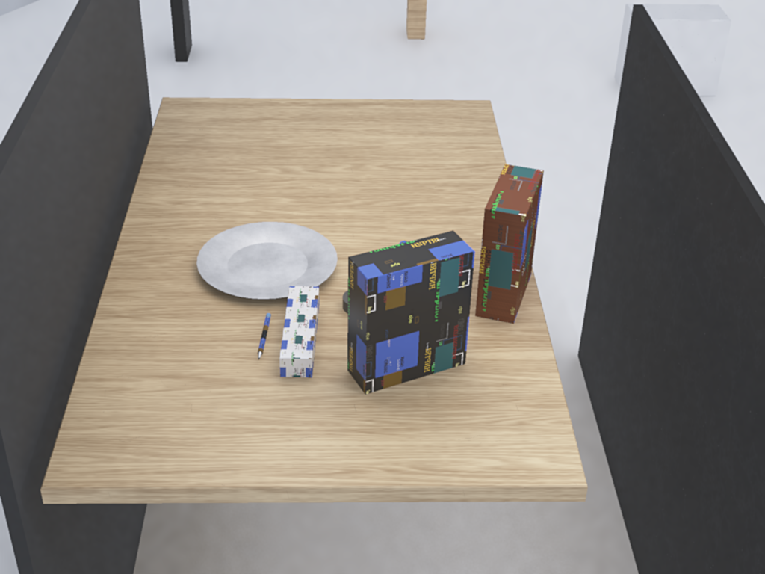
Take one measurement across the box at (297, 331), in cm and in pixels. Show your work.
Actual span ≈ 4.9 cm
Edges: (283, 330), (316, 333)
Span in the image = √((316 - 283)² + (333 - 330)²) = 33 px
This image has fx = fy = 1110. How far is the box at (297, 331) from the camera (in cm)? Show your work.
Depth = focal length · actual span / span in the image = 1110 · 4.9 / 33 = 164.8 cm
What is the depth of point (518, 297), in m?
1.730
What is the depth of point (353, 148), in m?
2.204
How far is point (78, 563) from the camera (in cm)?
174.9
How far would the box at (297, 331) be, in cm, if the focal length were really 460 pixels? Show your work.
Depth = focal length · actual span / span in the image = 460 · 4.9 / 33 = 68.3 cm
